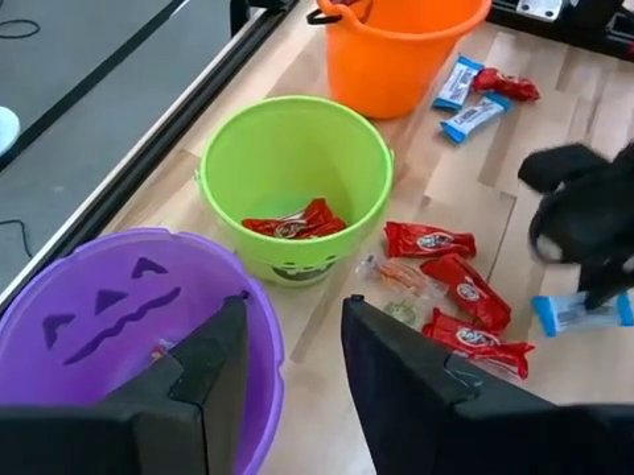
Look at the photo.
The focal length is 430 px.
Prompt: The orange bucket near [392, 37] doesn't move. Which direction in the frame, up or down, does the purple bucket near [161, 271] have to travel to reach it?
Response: up

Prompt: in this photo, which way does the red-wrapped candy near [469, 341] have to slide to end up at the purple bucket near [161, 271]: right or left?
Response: left

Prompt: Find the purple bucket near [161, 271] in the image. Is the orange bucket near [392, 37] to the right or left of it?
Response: right

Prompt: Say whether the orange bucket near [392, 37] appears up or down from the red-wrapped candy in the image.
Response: up

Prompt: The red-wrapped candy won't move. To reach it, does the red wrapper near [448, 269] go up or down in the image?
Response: down

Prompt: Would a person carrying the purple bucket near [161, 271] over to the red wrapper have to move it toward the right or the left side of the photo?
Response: right

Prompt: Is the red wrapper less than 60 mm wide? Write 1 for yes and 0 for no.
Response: 1

